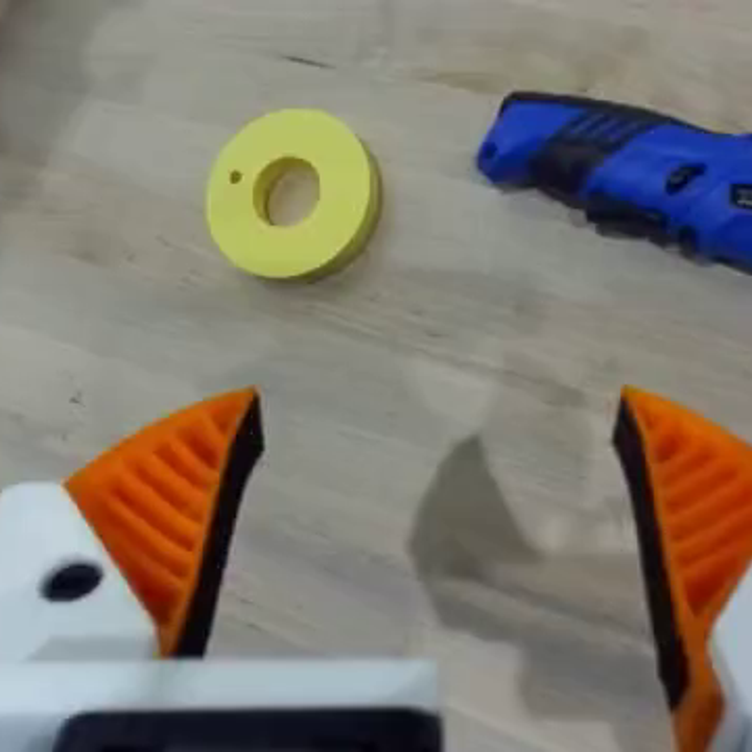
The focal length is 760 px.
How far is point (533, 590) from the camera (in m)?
0.34
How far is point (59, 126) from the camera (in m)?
0.44
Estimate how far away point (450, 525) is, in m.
0.36
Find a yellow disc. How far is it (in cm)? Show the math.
Position in the image: (280, 251)
Endpoints: (207, 194), (379, 194)
Size in pixels = 379 - 207 = 172 px
Actual size: about 9.1 cm
Depth = focal length * actual size / size in pixels = 760 * 9.1 / 172 = 40.2 cm
